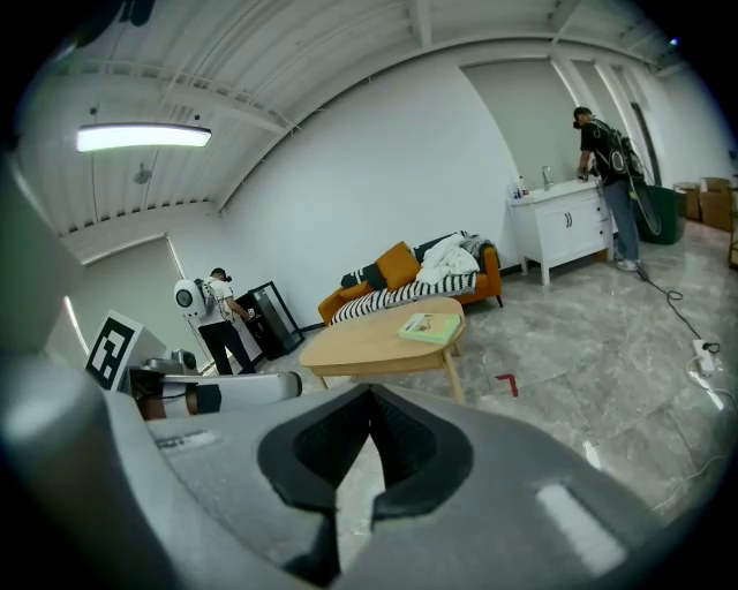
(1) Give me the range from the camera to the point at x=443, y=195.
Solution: 157 cm
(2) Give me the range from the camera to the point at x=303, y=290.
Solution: 262 cm
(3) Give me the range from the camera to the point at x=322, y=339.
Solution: 115 cm
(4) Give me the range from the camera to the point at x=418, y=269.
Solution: 156 cm
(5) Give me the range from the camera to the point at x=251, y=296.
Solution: 212 cm
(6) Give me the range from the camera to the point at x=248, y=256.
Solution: 273 cm
